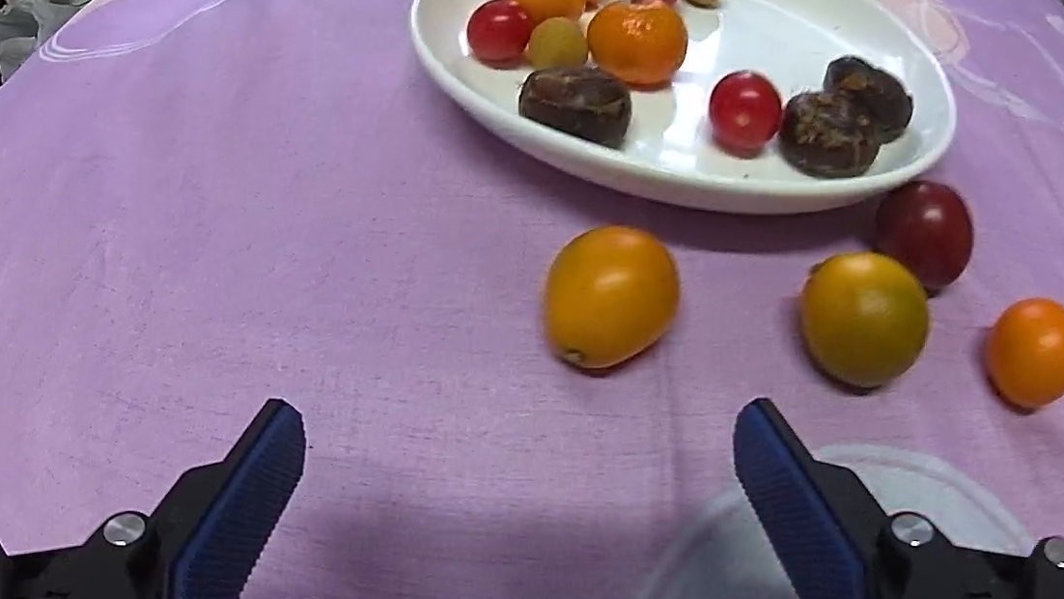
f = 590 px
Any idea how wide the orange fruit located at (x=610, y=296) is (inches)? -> around 1.5 inches
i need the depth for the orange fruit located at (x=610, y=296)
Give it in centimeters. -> around 15.0 centimeters
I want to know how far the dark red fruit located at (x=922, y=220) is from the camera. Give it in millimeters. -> around 165 millimeters
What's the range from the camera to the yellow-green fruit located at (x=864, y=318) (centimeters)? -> around 14.1 centimeters
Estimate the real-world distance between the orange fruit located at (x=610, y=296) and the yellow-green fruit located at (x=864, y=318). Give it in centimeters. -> around 7.1 centimeters
